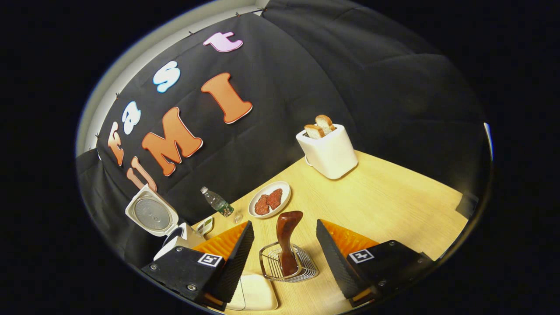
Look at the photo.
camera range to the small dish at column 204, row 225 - 646 mm.
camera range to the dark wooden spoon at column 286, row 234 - 141 mm.
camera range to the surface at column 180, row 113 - 556 mm.
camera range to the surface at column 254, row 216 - 467 mm.
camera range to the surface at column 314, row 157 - 441 mm.
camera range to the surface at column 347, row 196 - 330 mm.
